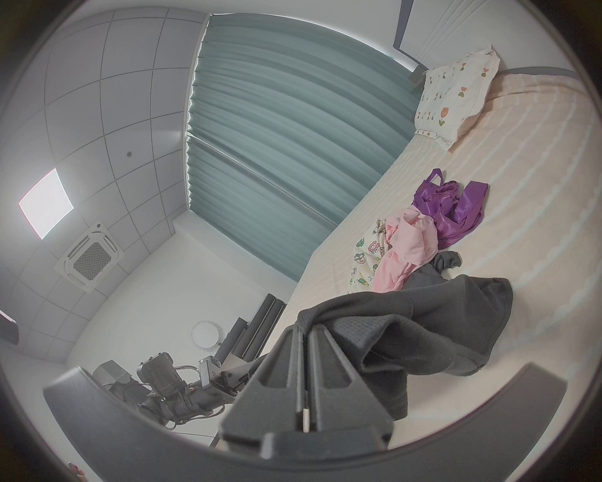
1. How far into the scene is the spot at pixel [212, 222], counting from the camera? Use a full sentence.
The spot at pixel [212, 222] has a depth from the camera of 2.993 m.
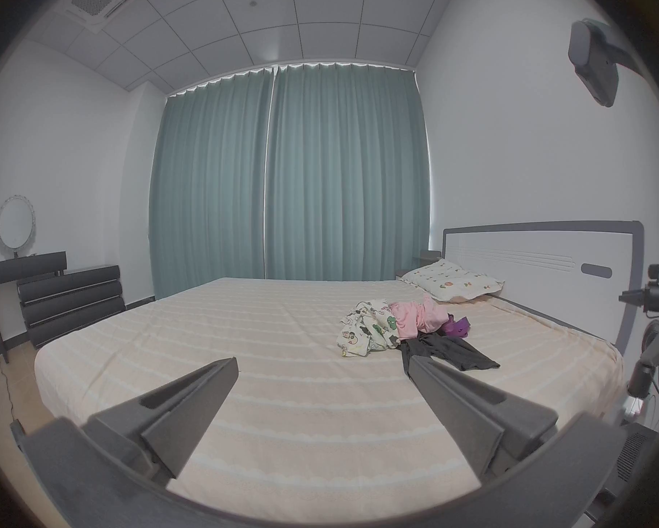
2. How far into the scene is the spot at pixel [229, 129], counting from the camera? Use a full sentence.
The spot at pixel [229, 129] has a depth from the camera of 1.683 m.
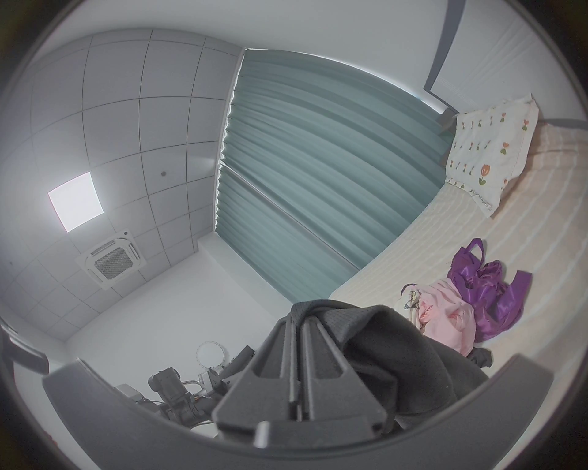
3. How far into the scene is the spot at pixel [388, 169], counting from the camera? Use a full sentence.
The spot at pixel [388, 169] has a depth from the camera of 1.212 m.
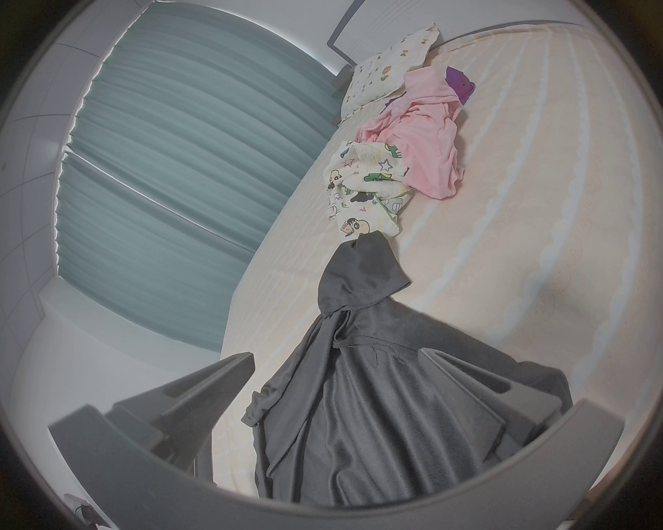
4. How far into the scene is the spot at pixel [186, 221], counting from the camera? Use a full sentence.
The spot at pixel [186, 221] has a depth from the camera of 1.271 m.
